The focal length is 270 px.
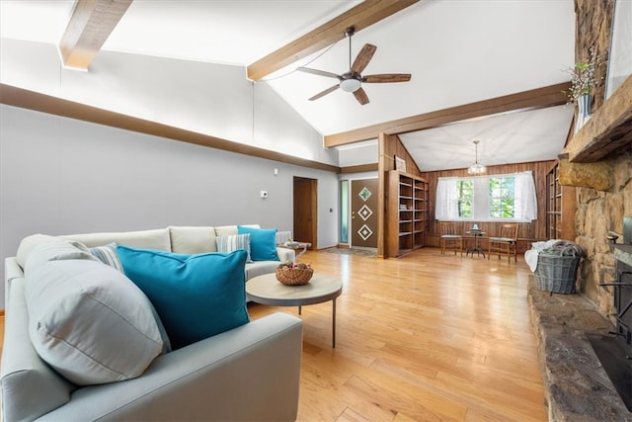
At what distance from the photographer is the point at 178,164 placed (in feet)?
13.2

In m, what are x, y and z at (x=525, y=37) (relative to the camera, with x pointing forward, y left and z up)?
(3.42, -2.64, 2.19)

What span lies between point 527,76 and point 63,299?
5.44m

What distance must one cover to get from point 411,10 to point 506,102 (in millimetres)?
2285

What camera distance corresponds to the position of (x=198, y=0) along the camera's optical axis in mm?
2682

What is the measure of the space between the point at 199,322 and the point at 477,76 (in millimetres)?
4963

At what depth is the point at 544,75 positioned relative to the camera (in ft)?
12.8

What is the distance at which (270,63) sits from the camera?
4344mm

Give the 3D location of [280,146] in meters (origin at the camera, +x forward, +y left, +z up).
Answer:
(5.67, 0.73, 1.34)

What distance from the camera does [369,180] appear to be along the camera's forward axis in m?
7.20

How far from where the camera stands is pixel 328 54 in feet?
13.8

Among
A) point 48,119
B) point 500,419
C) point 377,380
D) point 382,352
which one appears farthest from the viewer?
point 48,119

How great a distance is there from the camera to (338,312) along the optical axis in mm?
2730

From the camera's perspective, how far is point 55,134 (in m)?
2.98

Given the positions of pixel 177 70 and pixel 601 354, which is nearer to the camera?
pixel 601 354

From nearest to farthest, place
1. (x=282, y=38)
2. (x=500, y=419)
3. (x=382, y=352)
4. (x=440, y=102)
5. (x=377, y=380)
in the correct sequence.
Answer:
(x=500, y=419) < (x=377, y=380) < (x=382, y=352) < (x=282, y=38) < (x=440, y=102)

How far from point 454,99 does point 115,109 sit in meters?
5.11

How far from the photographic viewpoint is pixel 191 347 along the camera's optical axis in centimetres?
88

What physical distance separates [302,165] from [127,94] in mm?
3383

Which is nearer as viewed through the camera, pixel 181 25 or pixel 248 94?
pixel 181 25

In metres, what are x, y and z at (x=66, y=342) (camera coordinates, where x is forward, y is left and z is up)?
(0.62, 0.57, -0.30)

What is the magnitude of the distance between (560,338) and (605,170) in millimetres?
1266
